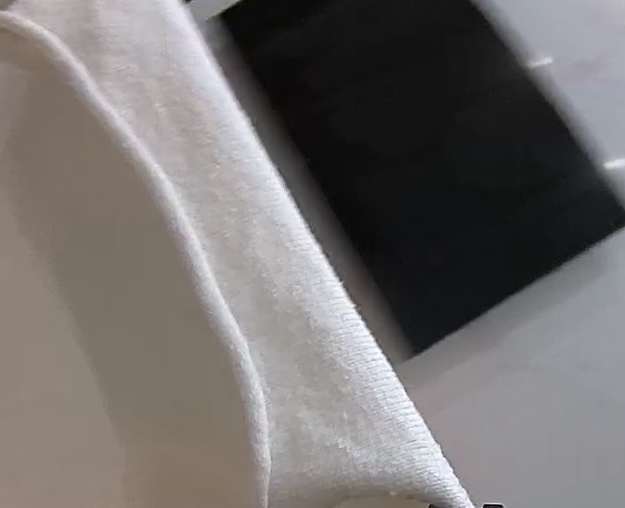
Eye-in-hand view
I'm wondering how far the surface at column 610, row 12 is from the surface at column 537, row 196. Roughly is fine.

About 0.7 m, straight-line.

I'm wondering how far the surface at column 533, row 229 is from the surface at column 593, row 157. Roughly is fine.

About 0.3 m, straight-line.

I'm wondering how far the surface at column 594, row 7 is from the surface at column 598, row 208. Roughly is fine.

About 0.7 m, straight-line.

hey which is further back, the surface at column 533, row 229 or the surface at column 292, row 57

The surface at column 292, row 57 sits farther back.

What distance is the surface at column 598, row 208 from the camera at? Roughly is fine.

Somewhere near 1.7 m.

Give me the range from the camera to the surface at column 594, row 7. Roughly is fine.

Roughly 1.9 m.

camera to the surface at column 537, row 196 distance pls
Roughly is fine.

It's 1.7 m away.

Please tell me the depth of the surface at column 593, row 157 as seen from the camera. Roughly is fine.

The camera is 1.7 m from the surface at column 593, row 157.

